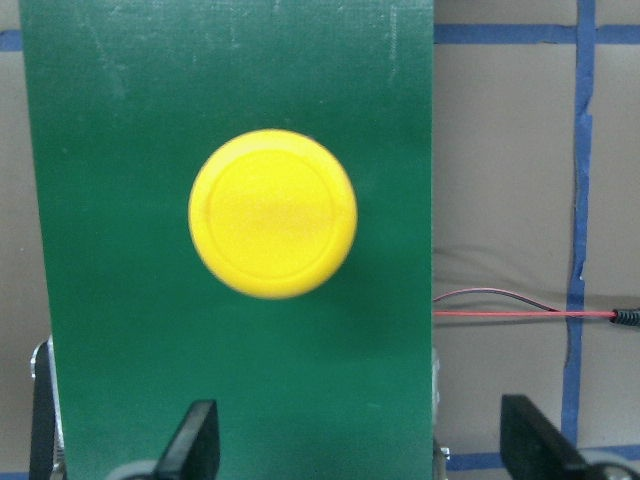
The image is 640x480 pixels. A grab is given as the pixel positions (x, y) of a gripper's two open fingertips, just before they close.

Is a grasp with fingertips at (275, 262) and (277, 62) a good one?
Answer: No

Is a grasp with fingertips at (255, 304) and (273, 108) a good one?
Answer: Yes

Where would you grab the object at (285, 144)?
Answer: [[210, 129], [341, 290]]

